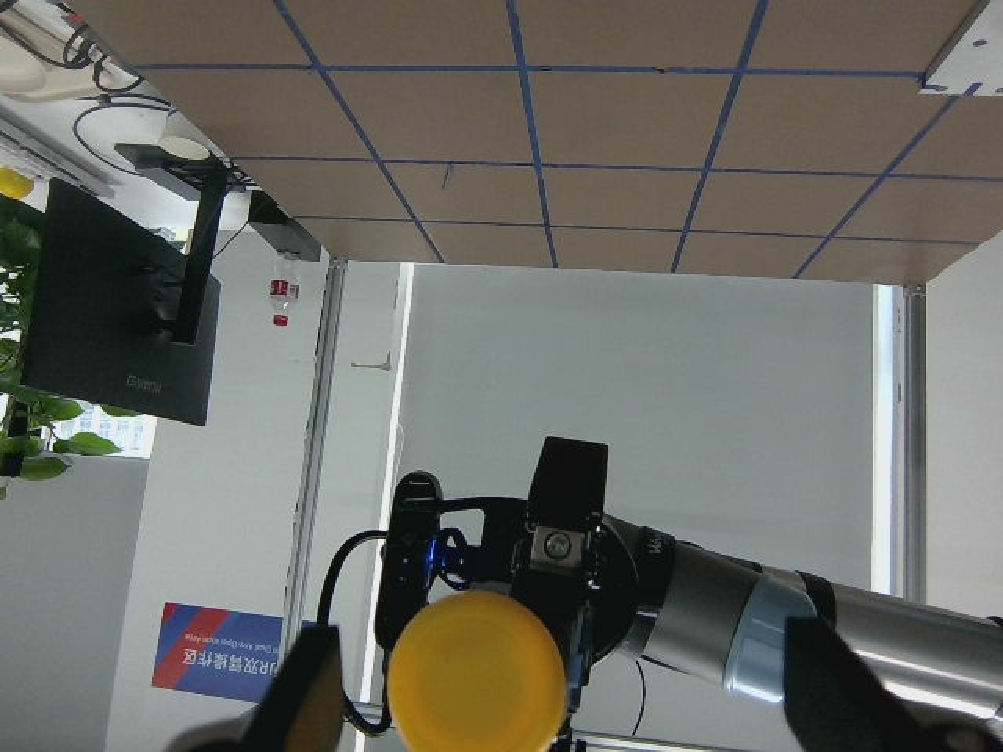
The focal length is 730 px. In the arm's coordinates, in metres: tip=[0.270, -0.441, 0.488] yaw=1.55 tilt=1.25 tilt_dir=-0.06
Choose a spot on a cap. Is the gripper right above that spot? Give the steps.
Cap: pixel (477, 672)
Spot straight below the gripper: above the picture
Error right in the picture ≈ -0.017 m
Error up in the picture ≈ -0.006 m
Picture right, in the arm's axes = (cos(yaw), sin(yaw)) = (cos(1.55), sin(1.55)) = (0.021, 1.000)
Picture up, in the arm's axes = (-sin(yaw), cos(yaw)) = (-1.000, 0.021)
Move = error right · picture right + error up · picture up = -0.017 · (0.021, 1.000) + (-0.006) · (-1.000, 0.021) = (0.006, -0.017) m
New position = tip + move = (0.270, -0.441) + (0.006, -0.017) = (0.276, -0.458) m
Distance to move = √(0.006² + (-0.017)²) = 0.018 m
Lined up (within 0.02 m)? 0.018 < 0.02, so yes
